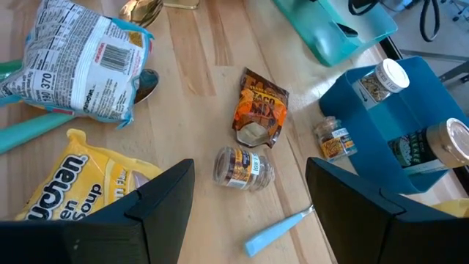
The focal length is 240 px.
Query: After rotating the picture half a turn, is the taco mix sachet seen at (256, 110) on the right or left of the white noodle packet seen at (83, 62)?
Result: left
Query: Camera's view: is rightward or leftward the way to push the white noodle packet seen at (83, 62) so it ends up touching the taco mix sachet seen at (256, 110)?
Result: rightward
